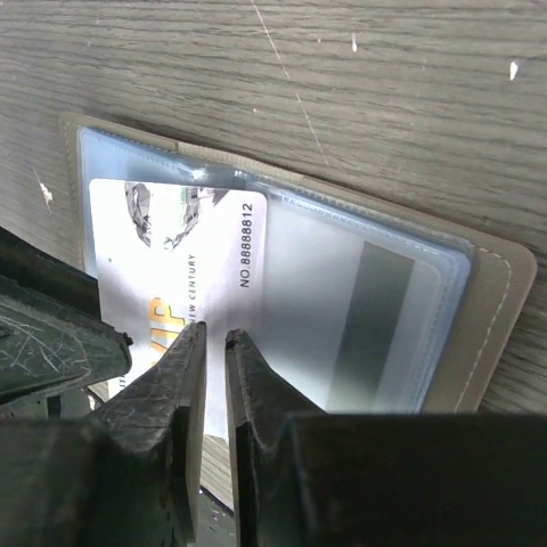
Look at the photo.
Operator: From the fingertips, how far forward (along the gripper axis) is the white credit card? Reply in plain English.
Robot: Approx. 0.021 meters.
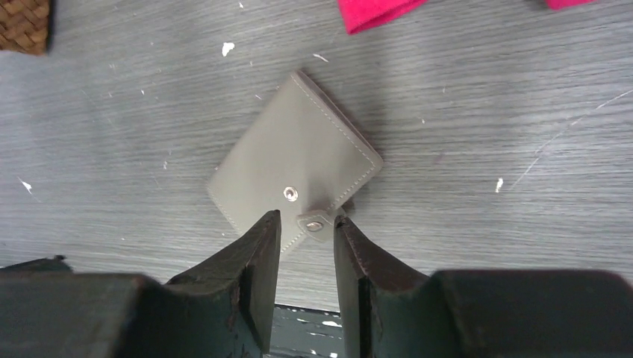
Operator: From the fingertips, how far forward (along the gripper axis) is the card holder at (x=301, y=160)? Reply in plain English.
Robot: Approx. 0.048 meters.
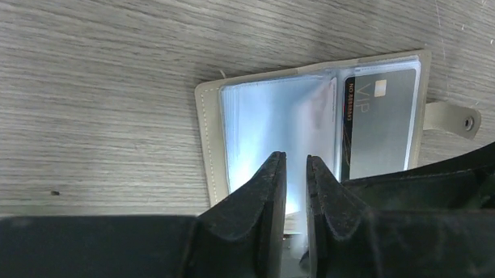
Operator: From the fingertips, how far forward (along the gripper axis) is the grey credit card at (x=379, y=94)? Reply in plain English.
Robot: Approx. 0.079 meters.
